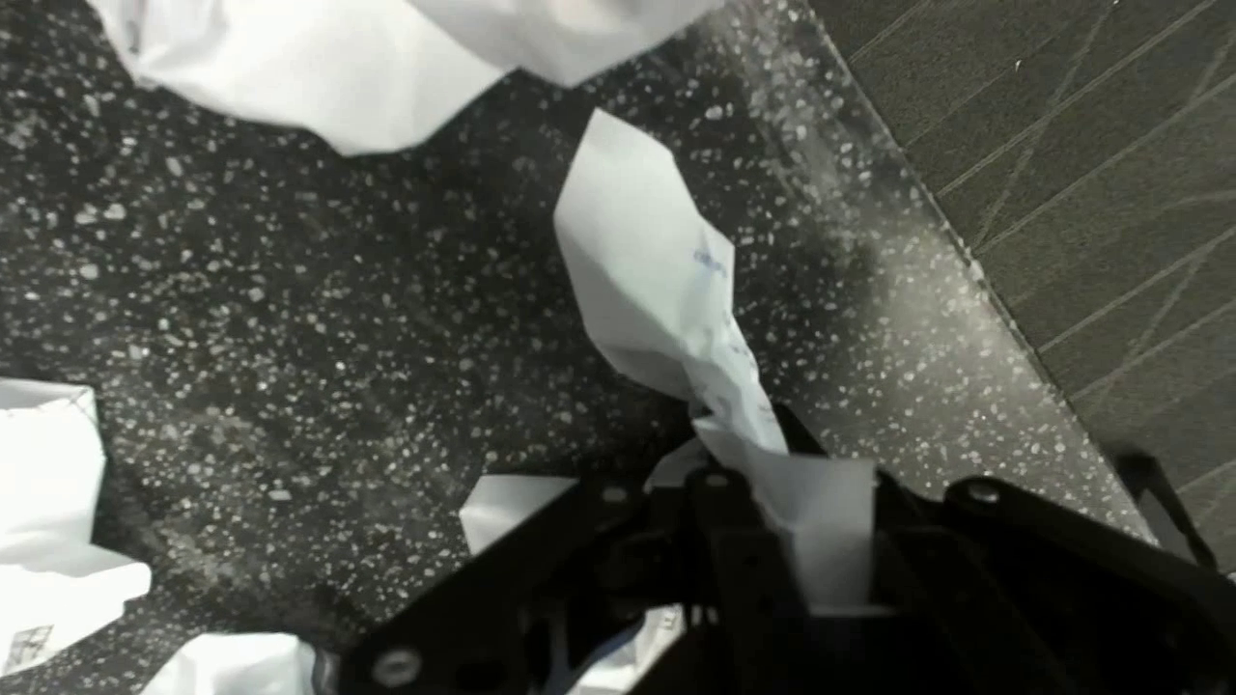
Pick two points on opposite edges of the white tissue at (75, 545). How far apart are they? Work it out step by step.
Actual size ≈ 6.2 cm
Opposite edges: (75, 386), (75, 642)
Size in pixels = 642 - 386 = 256 px
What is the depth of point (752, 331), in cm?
16.6
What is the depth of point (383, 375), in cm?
17.2
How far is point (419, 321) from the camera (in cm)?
16.7
